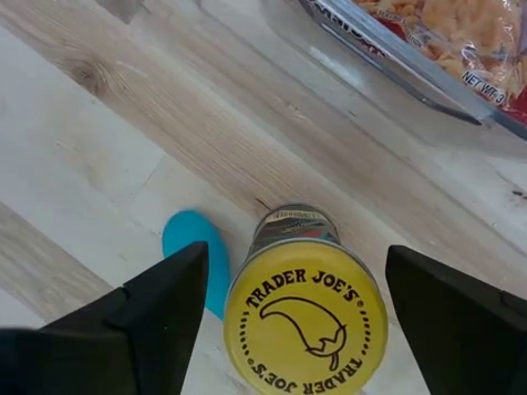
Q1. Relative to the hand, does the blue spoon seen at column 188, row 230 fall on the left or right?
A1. Aligning the TCP with the blue spoon seen at column 188, row 230 requires a shift to the left.

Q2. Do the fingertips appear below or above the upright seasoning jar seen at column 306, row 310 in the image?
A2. In the image, the fingertips are above the upright seasoning jar seen at column 306, row 310.

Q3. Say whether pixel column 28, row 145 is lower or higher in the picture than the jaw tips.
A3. Pixel column 28, row 145 is higher in the picture.

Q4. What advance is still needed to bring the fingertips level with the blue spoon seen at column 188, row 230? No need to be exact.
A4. Moving straight along its axis, the tool tip reaches the level of the blue spoon seen at column 188, row 230 after 9 centimetres.

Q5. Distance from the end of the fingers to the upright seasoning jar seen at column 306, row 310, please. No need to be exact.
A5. Measured from the fingertips, the upright seasoning jar seen at column 306, row 310 is 2 centimetres away.

